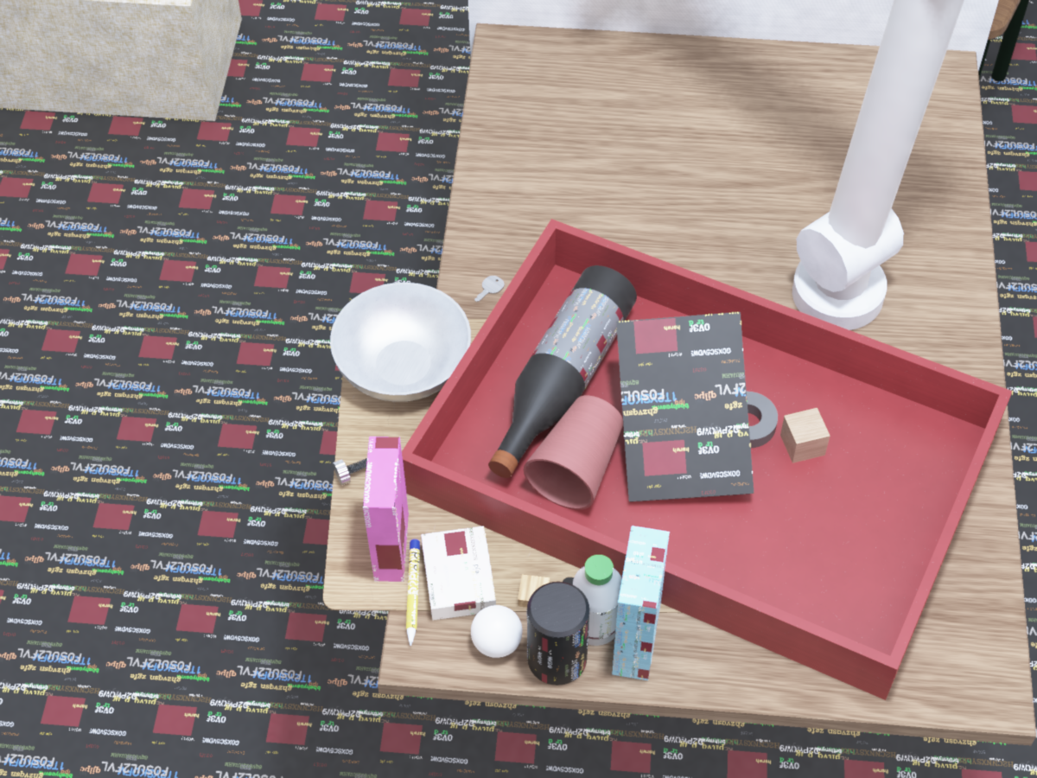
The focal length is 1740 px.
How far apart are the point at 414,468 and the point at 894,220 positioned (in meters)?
0.66

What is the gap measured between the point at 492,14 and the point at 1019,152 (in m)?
1.30

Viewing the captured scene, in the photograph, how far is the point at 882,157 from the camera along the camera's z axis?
1944 millimetres

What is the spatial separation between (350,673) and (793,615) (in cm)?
102.4

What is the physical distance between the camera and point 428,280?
3.16 m

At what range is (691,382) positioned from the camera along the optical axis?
6.667 feet

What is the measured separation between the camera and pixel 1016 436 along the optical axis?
2.95m

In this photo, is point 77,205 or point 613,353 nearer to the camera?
point 613,353

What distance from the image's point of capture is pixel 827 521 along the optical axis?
6.631 feet

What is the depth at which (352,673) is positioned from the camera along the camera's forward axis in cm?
270.7

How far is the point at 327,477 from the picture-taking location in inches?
114.79

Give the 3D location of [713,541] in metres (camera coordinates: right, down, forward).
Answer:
(0.225, 0.176, 2.007)

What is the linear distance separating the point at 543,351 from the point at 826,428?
0.35 metres

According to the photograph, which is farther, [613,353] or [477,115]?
[477,115]

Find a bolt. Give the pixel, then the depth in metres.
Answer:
(347,469), 2.049 metres

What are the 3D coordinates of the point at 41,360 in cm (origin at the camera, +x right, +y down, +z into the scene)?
(-83.9, -5.1, 306.1)

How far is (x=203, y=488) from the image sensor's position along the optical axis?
9.530 feet

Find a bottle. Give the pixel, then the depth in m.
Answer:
[600, 597], 1.857 m

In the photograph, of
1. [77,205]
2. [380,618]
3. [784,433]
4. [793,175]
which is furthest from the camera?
[77,205]
